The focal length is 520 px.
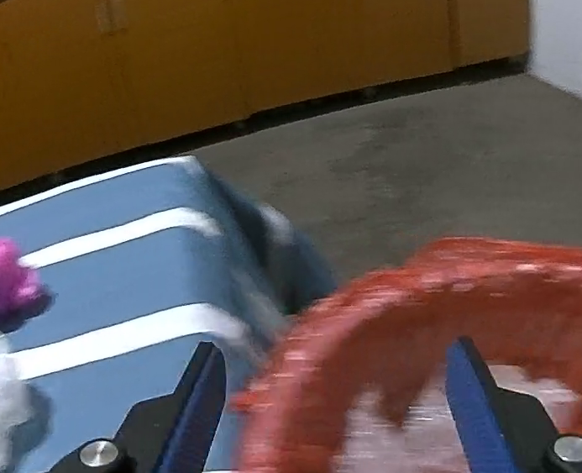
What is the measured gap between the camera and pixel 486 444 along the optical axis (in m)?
0.085

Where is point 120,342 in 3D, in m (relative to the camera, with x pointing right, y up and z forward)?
(-0.111, -0.068, 0.319)

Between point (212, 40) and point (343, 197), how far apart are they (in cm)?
70.2

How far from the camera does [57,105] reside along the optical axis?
5.175 feet

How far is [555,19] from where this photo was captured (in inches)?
64.25

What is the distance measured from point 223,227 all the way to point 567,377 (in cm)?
30.7

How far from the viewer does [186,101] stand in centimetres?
168.3

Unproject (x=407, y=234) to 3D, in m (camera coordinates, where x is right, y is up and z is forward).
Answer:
(0.272, 0.004, 1.190)

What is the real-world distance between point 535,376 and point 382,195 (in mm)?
1040

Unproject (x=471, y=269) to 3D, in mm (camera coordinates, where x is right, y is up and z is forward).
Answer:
(112, -21, 309)

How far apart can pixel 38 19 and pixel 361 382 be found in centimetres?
160.9

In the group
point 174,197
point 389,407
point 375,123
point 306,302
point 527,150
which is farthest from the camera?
point 375,123

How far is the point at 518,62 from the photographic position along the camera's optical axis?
1.924 metres

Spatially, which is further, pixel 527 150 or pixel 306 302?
pixel 527 150

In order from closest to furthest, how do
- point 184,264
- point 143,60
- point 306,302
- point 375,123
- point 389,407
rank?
point 389,407, point 184,264, point 306,302, point 143,60, point 375,123

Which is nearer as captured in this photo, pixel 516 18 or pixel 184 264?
pixel 184 264

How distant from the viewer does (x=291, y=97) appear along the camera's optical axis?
1.764 metres

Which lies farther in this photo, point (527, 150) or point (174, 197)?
point (527, 150)

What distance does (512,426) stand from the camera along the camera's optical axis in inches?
3.21

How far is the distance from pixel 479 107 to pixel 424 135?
0.298 m

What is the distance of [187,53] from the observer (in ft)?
5.238

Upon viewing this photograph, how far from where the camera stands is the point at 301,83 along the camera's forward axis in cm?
174.5

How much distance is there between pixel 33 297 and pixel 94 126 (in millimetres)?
1450
